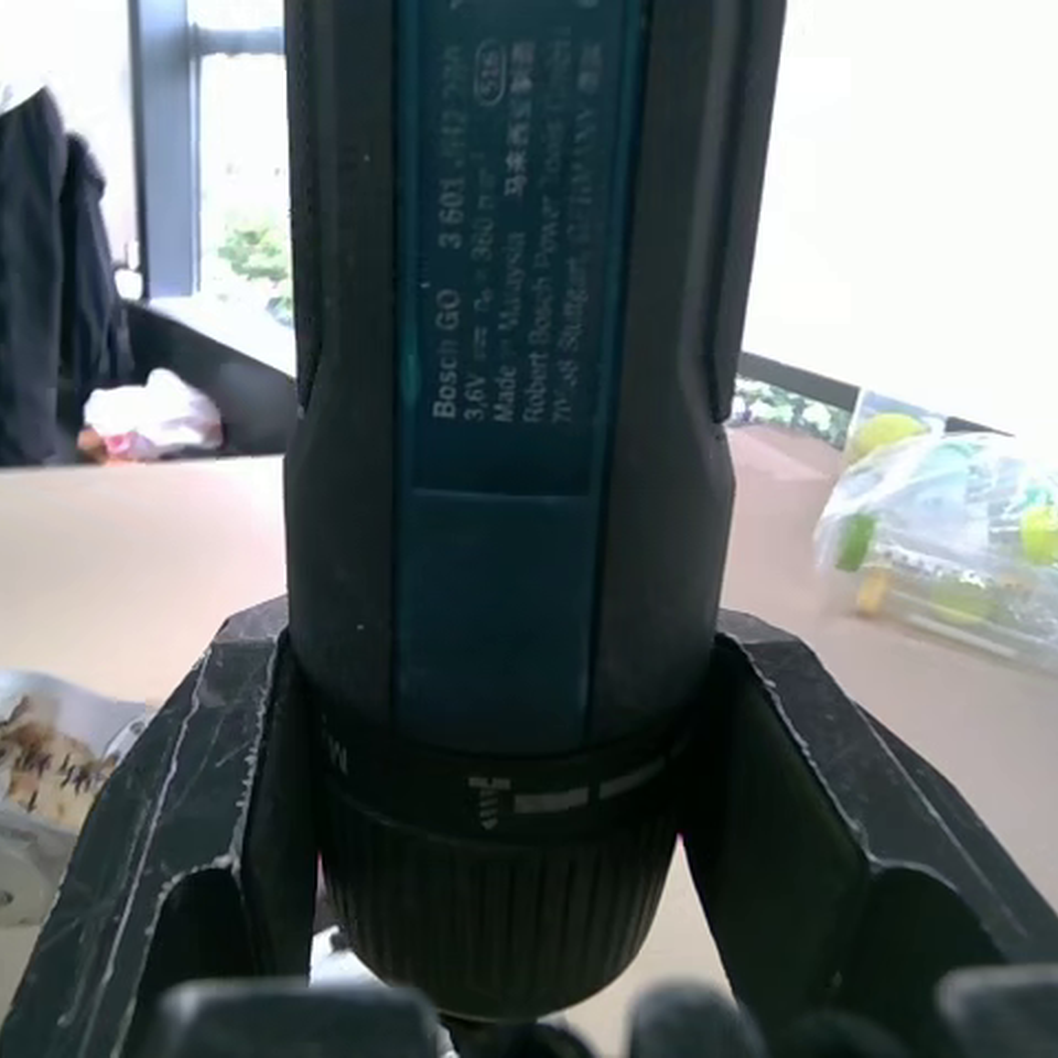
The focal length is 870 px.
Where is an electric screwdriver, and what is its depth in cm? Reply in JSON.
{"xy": [527, 177], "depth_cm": 5.7}
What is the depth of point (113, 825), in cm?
6.0
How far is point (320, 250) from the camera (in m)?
0.062
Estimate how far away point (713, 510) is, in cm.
6.6
